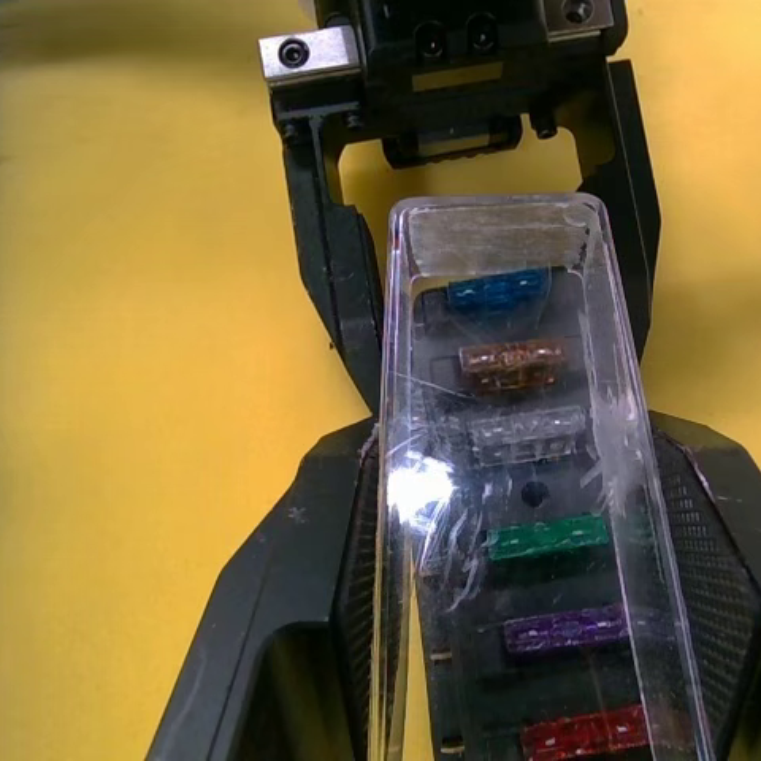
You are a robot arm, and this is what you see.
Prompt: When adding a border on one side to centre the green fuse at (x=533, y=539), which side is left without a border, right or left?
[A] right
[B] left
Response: B

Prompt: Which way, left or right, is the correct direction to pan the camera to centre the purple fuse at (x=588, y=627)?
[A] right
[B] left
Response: A

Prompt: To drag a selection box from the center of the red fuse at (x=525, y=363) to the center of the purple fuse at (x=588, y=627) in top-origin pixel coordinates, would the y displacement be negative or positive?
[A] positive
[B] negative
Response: A

